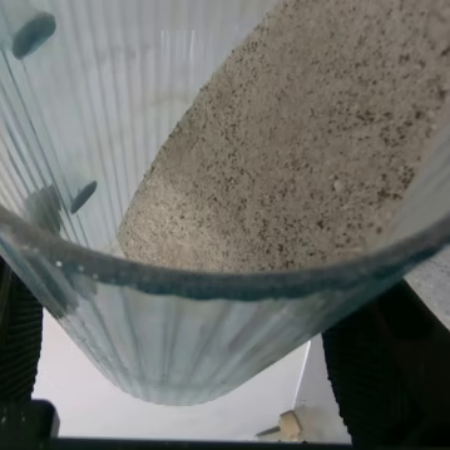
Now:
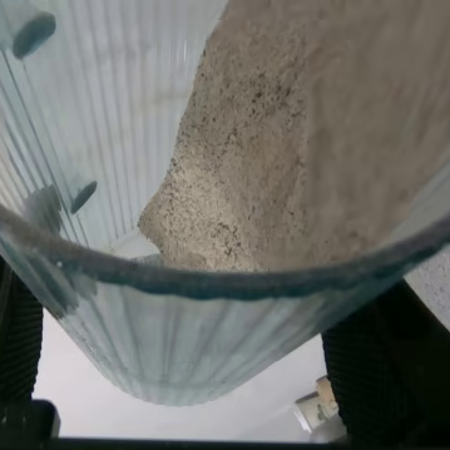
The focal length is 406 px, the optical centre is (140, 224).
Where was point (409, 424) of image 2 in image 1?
on the gripper
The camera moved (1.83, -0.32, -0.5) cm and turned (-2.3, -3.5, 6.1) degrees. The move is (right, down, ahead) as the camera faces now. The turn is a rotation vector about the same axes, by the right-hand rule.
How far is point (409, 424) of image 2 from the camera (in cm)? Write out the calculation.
Same point in image 1: it moves with the camera, so can't triangulate
Depth ~ 6.9 cm
